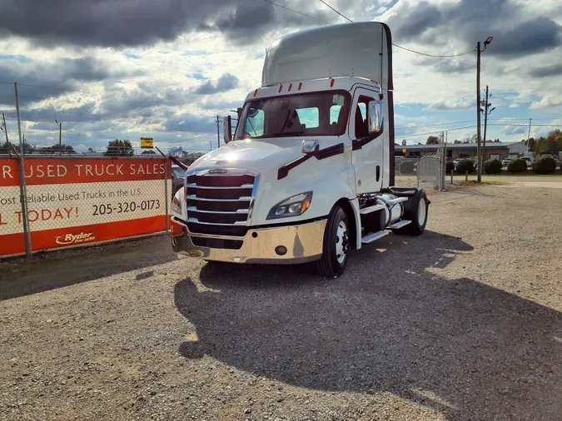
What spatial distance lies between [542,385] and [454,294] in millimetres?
2198

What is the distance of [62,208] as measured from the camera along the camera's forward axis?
8094 mm

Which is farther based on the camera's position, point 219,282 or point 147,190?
point 147,190

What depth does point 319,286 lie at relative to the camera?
5.73 metres

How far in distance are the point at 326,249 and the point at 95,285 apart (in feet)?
10.8

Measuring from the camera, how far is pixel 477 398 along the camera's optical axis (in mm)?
3115

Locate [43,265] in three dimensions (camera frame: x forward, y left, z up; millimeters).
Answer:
(7309, 4045, -944)

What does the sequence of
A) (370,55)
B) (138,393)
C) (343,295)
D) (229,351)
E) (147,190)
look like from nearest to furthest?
(138,393) < (229,351) < (343,295) < (370,55) < (147,190)

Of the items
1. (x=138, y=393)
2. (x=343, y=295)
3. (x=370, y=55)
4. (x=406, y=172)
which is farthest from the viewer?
(x=406, y=172)

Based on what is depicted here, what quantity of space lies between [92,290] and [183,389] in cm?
314

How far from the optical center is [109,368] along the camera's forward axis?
361cm

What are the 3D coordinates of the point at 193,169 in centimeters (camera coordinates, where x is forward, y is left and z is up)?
(590, 120, 57)

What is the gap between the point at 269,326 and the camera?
4438mm

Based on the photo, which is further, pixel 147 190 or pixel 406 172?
pixel 406 172

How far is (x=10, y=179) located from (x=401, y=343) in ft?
22.7

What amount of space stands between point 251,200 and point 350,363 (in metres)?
2.44

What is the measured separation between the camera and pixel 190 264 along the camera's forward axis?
7094 millimetres

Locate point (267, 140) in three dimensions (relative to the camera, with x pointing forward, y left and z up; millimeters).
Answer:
(6672, 207, 1095)

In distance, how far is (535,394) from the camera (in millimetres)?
3178

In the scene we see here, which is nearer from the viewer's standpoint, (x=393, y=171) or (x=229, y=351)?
(x=229, y=351)

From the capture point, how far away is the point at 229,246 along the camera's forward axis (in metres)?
5.54

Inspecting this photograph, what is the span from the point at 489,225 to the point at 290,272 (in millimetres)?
7049

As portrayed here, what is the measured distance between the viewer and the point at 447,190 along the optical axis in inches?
953
